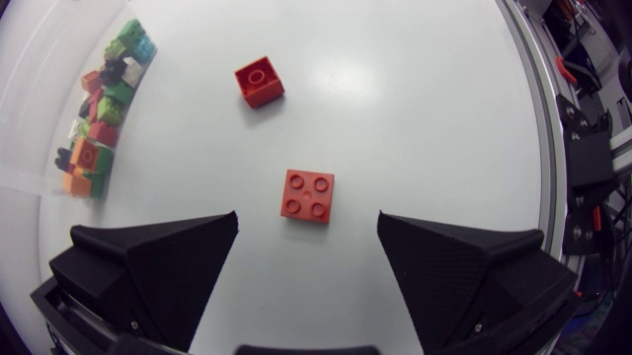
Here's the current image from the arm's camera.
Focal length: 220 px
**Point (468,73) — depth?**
approximately 6.6 in

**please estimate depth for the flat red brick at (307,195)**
approximately 5.6 in

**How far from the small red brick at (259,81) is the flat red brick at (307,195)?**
approximately 3.8 in

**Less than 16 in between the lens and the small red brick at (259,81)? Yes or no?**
yes

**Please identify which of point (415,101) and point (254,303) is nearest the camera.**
point (254,303)

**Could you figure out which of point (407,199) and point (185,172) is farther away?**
point (185,172)

